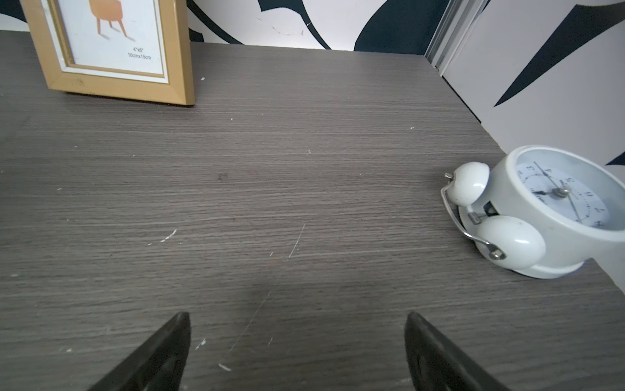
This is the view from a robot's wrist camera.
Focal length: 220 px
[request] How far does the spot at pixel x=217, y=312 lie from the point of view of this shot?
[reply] It's 13.1 centimetres away.
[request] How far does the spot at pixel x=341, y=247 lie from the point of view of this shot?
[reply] It's 16.1 centimetres away.
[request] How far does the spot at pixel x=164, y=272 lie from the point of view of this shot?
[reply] It's 14.1 centimetres away.
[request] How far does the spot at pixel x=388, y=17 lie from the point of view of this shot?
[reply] It's 36.3 centimetres away.
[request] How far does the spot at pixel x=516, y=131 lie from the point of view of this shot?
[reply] It's 29.8 centimetres away.
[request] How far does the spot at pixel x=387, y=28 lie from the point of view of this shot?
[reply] It's 37.3 centimetres away.
